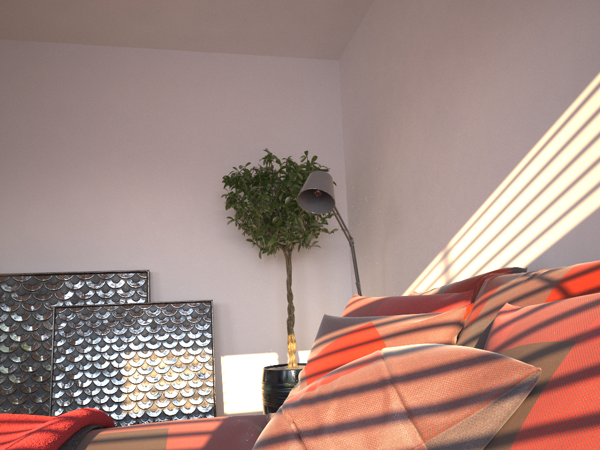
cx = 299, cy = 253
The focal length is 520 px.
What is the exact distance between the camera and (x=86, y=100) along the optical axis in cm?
374

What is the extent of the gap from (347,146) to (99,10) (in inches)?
76.7

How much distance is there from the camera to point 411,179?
115 inches

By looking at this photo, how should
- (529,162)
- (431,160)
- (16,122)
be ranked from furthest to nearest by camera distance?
(16,122), (431,160), (529,162)

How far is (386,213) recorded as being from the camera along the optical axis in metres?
3.28

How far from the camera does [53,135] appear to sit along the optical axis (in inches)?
144

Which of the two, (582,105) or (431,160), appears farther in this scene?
(431,160)

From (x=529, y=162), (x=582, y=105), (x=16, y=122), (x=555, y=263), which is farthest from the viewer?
(x=16, y=122)

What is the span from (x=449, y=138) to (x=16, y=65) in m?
3.06

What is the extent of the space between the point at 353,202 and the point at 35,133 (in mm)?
2320

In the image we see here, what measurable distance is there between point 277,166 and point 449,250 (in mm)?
1850

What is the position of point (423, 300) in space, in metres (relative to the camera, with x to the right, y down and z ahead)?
(0.44, 0.17, 1.83)

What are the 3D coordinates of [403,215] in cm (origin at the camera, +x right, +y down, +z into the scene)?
(60, -22, 303)

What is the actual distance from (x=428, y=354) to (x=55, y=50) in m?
3.79

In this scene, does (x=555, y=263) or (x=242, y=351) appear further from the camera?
(x=242, y=351)

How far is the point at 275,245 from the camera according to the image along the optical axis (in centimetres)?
343

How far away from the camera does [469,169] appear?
232cm

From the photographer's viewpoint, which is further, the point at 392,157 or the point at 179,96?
the point at 179,96

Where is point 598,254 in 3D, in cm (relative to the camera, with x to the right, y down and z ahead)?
(92, 0, 161)

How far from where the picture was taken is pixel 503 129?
6.79ft

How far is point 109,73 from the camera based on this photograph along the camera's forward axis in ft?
12.5

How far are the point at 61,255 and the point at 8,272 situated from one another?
0.35m

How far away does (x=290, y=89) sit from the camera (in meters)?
4.08
